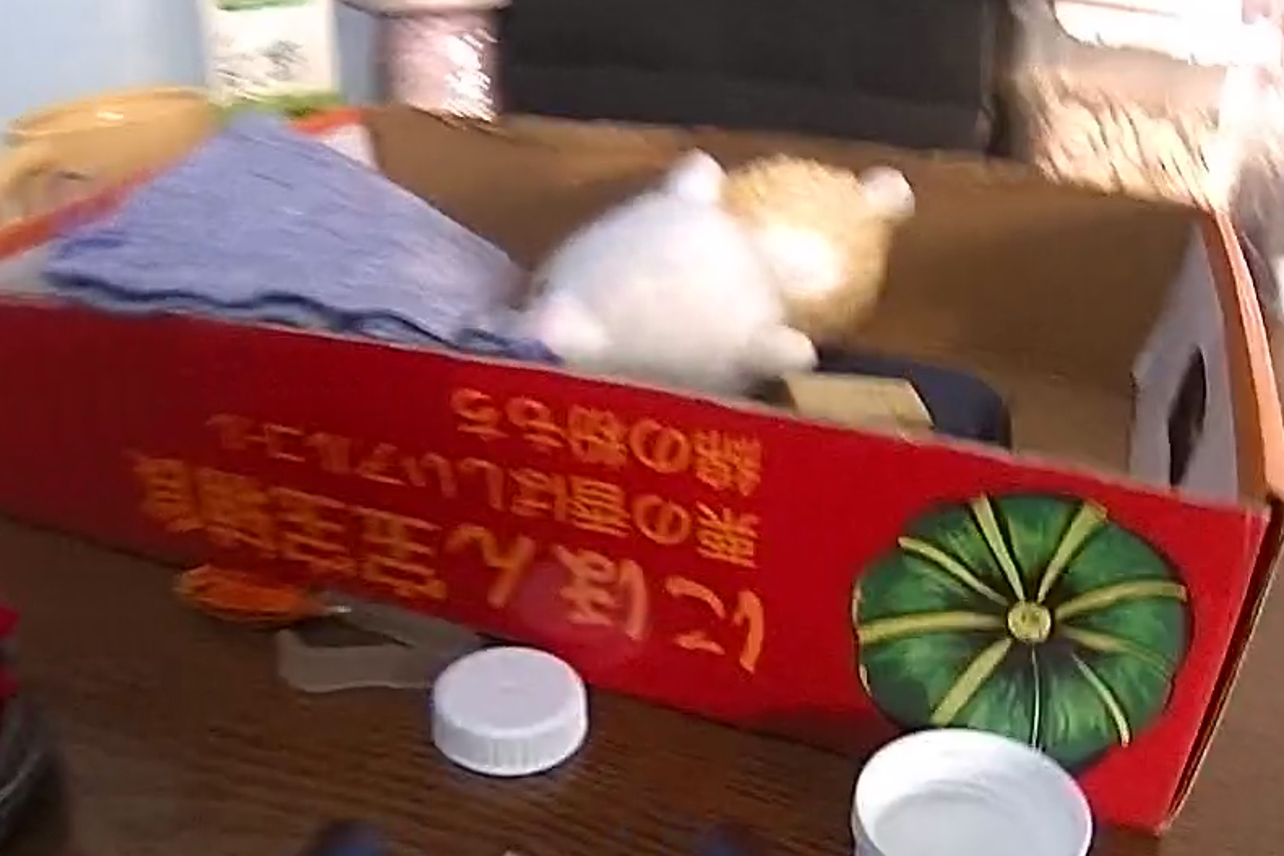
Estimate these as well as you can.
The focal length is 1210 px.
<question>In a horizontally flipped copy of this photo, which side of the smaller white cap @ (508, 712) would the white ribbed bottle cap @ (969, 827) be on: left or right?</question>
<answer>left</answer>
<question>Panning which way, right or left, would bring the white ribbed bottle cap @ (969, 827) through the centre of the view before it exits?</question>
<answer>right</answer>
